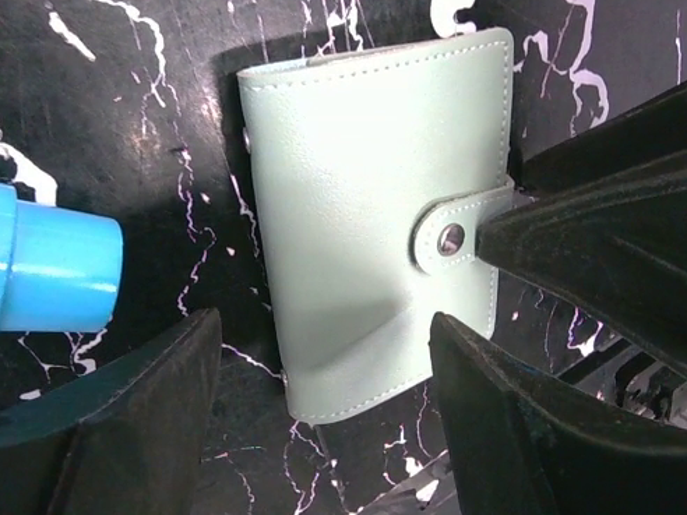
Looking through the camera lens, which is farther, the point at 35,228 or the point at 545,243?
the point at 545,243

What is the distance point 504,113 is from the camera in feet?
0.507

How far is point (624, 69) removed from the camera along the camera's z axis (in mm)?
198

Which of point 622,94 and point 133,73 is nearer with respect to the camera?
point 133,73

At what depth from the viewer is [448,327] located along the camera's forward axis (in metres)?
0.131

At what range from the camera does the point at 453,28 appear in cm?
15.5

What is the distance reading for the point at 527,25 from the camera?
0.550 ft

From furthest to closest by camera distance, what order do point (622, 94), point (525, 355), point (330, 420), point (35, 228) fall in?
point (525, 355)
point (622, 94)
point (330, 420)
point (35, 228)

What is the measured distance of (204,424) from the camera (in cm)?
13.0

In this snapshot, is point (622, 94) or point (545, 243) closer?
point (545, 243)

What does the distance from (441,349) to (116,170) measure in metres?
0.088

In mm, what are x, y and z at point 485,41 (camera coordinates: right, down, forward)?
(37, -56, 142)

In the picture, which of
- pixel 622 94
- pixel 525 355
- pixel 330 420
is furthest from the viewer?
pixel 525 355

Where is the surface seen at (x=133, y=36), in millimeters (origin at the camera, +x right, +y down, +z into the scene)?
(-45, -47, 115)

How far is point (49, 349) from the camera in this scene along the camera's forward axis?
0.133 m

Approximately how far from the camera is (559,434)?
6.9cm

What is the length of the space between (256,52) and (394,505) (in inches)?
7.94

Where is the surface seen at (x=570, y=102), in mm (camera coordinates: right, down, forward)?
(79, -54, 191)

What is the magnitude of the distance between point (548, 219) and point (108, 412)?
0.113 m

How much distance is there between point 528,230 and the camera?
0.486ft

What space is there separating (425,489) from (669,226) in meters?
0.173

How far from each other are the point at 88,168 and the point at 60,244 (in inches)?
1.03

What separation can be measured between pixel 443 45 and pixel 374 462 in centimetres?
15.8
